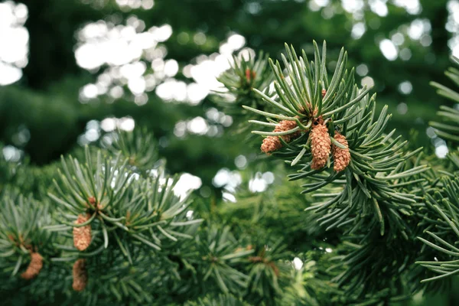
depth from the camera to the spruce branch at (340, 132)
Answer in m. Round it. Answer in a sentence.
The range from the camera to the spruce branch at (340, 132) is 0.27 metres.
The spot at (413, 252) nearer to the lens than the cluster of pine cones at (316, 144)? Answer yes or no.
no
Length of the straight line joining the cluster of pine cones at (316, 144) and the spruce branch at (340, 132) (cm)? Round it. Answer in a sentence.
In the real scene, the cluster of pine cones at (316, 144) and the spruce branch at (340, 132) are separated by 2 centimetres, point to point.
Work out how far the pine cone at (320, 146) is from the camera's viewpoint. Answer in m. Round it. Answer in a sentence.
The pine cone at (320, 146) has a depth from the camera of 0.25 metres.
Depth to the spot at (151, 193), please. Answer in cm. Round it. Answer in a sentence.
The spot at (151, 193) lies at roughly 34 centimetres from the camera.
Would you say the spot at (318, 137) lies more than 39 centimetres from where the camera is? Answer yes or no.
no
